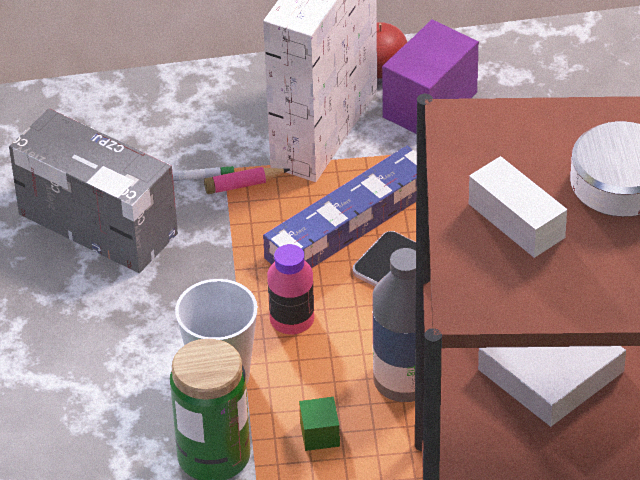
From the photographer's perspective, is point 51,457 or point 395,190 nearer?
point 51,457

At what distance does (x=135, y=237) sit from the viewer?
2772 millimetres

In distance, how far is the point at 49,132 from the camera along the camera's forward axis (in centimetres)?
281.3

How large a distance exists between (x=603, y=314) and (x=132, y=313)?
0.774 metres

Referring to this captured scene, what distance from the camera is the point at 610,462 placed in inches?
91.08

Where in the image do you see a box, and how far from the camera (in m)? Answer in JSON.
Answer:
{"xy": [552, 375], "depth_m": 2.343}

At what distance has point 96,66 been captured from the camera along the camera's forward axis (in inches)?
127.39

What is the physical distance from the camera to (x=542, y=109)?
2288 mm

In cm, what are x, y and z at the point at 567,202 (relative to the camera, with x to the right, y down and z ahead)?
(20.5, -3.1, 221.2)

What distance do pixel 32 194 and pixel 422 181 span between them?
615 mm

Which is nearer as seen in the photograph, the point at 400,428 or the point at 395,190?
the point at 400,428

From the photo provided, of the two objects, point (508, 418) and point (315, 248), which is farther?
point (315, 248)

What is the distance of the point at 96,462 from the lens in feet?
8.661

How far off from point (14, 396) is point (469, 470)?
23.18 inches

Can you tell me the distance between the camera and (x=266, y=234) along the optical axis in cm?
279.6

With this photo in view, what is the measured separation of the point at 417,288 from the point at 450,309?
33.8 cm

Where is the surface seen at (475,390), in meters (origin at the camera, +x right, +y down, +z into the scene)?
(0.138, 0.134, 2.373)

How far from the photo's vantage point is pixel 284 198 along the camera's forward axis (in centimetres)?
288.4
